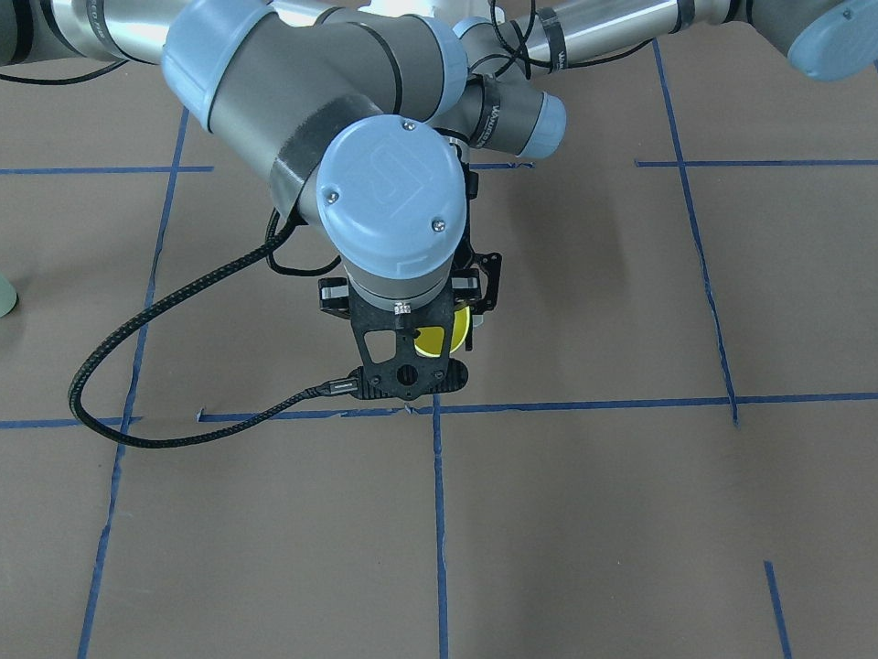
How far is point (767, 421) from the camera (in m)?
0.846
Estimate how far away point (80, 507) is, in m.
0.763
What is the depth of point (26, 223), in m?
0.923
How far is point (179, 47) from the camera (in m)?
0.338
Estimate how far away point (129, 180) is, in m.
0.963
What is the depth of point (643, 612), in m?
0.744
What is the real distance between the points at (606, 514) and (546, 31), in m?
0.603
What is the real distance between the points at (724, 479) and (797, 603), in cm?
16.1
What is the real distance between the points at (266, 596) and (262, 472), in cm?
14.5
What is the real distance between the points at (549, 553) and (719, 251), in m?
0.519
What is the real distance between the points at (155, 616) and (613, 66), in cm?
106.3
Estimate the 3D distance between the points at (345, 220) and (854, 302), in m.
0.873
